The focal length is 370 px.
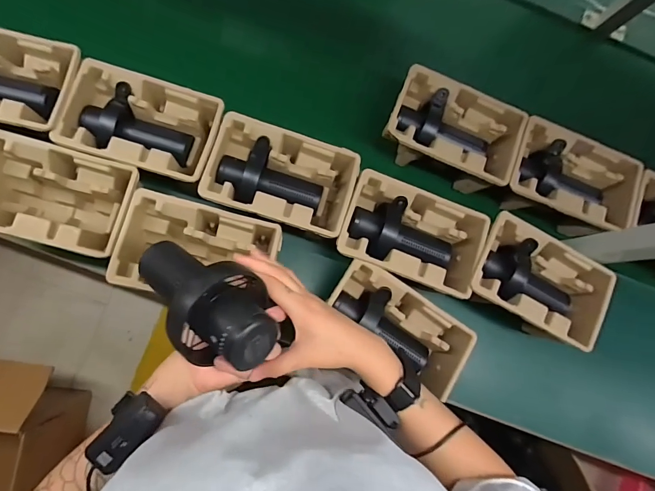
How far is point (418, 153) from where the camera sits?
67.0cm

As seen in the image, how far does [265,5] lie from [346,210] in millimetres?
577

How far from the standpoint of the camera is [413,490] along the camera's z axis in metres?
0.246

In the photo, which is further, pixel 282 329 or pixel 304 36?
pixel 304 36

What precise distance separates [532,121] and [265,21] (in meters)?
0.607

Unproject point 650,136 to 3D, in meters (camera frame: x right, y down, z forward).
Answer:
(0.839, -0.287, 1.063)

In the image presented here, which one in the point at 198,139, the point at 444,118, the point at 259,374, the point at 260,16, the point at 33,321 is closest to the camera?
the point at 259,374

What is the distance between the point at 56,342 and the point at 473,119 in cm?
138.5

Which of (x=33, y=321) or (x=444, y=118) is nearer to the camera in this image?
(x=444, y=118)

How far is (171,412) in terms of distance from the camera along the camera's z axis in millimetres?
356

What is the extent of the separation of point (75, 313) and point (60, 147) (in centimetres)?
91.4

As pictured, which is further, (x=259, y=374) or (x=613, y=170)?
(x=613, y=170)

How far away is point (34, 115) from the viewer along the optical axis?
501 mm

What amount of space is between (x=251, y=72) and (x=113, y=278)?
0.619m

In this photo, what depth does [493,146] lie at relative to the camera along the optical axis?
702 mm

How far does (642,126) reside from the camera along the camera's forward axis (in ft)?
3.526

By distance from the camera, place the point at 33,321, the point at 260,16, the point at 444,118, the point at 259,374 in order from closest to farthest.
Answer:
the point at 259,374 < the point at 444,118 < the point at 260,16 < the point at 33,321

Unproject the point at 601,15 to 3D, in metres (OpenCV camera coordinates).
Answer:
(0.551, -0.469, 0.814)

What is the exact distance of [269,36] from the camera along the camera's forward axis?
0.858 m

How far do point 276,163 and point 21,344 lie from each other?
47.93 inches

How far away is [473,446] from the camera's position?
1.296 feet

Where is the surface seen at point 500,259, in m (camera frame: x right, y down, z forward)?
(0.293, 0.024, 0.669)

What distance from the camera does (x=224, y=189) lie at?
549mm
